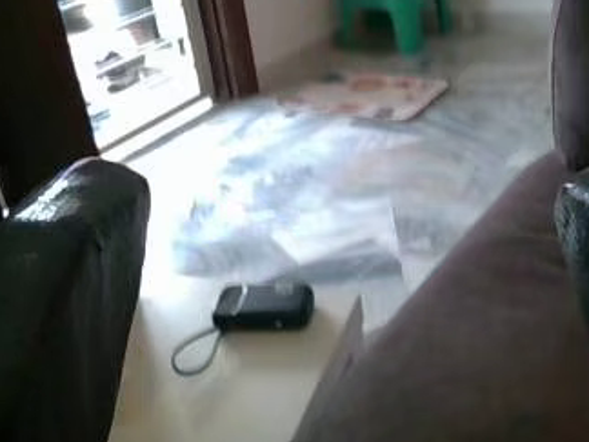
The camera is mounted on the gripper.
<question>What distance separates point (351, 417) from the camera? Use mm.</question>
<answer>Close to 481 mm.</answer>
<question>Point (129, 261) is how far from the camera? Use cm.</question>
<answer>Looks like 9.3 cm.</answer>
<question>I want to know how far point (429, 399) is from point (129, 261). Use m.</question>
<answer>0.411 m</answer>
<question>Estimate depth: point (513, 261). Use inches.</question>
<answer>Looks like 24.0 in.</answer>
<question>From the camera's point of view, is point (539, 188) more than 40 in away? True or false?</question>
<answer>False.</answer>
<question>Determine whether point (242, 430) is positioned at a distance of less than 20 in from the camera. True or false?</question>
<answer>False.</answer>
